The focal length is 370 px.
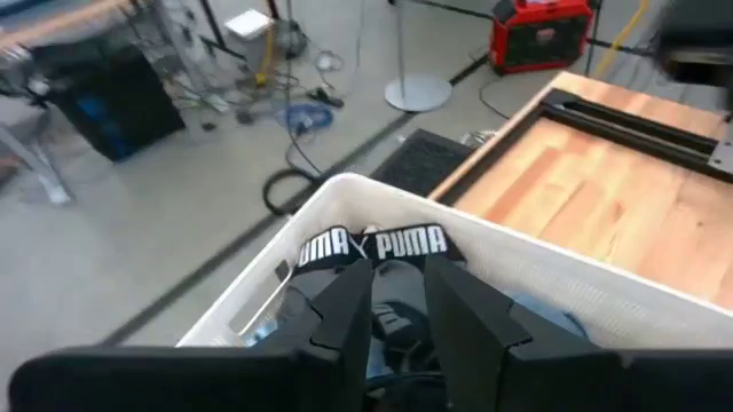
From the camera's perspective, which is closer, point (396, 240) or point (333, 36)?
point (396, 240)

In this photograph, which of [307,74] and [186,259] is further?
[307,74]

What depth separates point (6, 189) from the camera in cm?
218.7

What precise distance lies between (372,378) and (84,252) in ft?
6.711

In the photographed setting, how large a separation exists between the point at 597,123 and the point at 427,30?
245.6 centimetres

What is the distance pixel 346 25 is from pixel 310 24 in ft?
1.080

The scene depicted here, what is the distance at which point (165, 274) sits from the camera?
1.652 m

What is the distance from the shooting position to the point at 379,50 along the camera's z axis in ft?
9.039

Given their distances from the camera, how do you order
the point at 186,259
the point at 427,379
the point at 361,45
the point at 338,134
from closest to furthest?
the point at 427,379 < the point at 186,259 < the point at 338,134 < the point at 361,45

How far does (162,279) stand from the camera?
64.38 inches

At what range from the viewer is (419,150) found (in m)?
1.073

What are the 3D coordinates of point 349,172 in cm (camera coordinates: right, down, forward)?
(-10.2, -19.4, 192.1)

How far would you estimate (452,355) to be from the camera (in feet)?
0.278

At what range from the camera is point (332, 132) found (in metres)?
2.172

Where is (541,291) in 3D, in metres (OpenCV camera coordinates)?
(0.157, 0.074, 0.338)

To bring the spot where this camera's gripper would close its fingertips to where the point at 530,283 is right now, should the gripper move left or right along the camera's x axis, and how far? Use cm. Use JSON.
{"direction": "right", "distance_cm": 13.8}

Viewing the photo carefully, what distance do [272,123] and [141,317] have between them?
1315 millimetres

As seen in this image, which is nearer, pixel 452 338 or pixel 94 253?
pixel 452 338

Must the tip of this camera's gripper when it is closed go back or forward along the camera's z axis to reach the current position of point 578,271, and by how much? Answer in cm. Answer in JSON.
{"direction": "forward", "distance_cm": 19.8}

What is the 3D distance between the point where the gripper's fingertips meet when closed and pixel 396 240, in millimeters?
249

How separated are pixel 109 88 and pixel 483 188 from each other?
2185 millimetres

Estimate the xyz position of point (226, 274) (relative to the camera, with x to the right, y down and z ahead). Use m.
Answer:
(-0.624, 0.280, 1.611)

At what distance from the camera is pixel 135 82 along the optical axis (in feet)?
6.781

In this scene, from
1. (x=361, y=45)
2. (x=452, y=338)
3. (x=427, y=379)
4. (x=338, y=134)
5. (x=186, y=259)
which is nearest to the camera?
(x=452, y=338)

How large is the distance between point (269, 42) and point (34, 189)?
5.830 ft

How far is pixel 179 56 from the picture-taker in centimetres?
236.5

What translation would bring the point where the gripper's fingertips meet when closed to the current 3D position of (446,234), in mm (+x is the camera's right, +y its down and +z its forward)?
(64, 4, 252)
